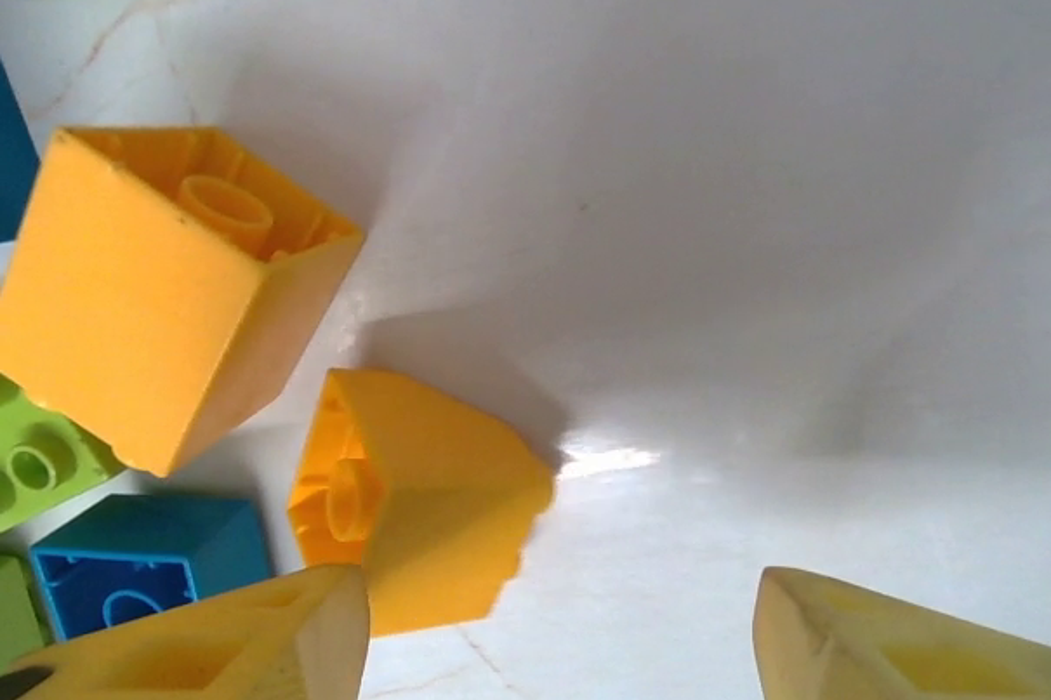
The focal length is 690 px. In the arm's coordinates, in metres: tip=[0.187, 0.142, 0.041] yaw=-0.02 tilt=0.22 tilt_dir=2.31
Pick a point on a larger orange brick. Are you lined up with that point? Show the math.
Larger orange brick: at (165, 289)
Spot straight below the gripper: (588, 490)
Gap right in the picture: about -0.053 m
Gap up in the picture: about 0.042 m
Picture right, in the arm's axes = (cos(yaw), sin(yaw)) = (cos(-0.02), sin(-0.02)) = (1.000, -0.020)
Picture up, in the arm's axes = (-sin(yaw), cos(yaw)) = (0.020, 1.000)
Move = gap right * picture right + gap up * picture up = -0.053 * (1.000, -0.020) + 0.042 * (0.020, 1.000) = (-0.052, 0.043) m
Goal = tip + move = (0.187, 0.142) + (-0.052, 0.043) = (0.135, 0.185) m
Length of the move = sqrt((-0.052)^2 + 0.043^2) = 0.067 m
Lined up (within 0.02 m)? 0.067 >= 0.02, so no
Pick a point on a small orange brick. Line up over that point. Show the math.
Small orange brick: at (417, 511)
Spot straight below the gripper: (588, 490)
Gap right in the picture: about -0.023 m
Gap up in the picture: about 0.008 m (measured parallel to the ground, though from here the point appears below the landing spot)
Picture right, in the arm's axes = (cos(yaw), sin(yaw)) = (cos(-0.02), sin(-0.02)) = (1.000, -0.020)
Picture up, in the arm's axes = (-sin(yaw), cos(yaw)) = (0.020, 1.000)
Move = gap right * picture right + gap up * picture up = -0.023 * (1.000, -0.020) + 0.008 * (0.020, 1.000) = (-0.023, 0.008) m
Goal = tip + move = (0.187, 0.142) + (-0.023, 0.008) = (0.164, 0.150) m
Length of the move = sqrt((-0.023)^2 + 0.008^2) = 0.024 m
Lined up already (within 0.02 m)? 0.024 >= 0.02, so no
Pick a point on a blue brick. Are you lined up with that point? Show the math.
Blue brick: at (139, 572)
Spot straight below the gripper: (588, 490)
Gap right in the picture: about -0.079 m
Gap up in the picture: about -0.014 m
Picture right, in the arm's axes = (cos(yaw), sin(yaw)) = (cos(-0.02), sin(-0.02)) = (1.000, -0.020)
Picture up, in the arm's axes = (-sin(yaw), cos(yaw)) = (0.020, 1.000)
Move = gap right * picture right + gap up * picture up = -0.079 * (1.000, -0.020) + (-0.014) * (0.020, 1.000) = (-0.079, -0.012) m
Goal = tip + move = (0.187, 0.142) + (-0.079, -0.012) = (0.108, 0.130) m
Length of the move = sqrt((-0.079)^2 + (-0.012)^2) = 0.080 m
Lined up (within 0.02 m)? 0.080 >= 0.02, so no
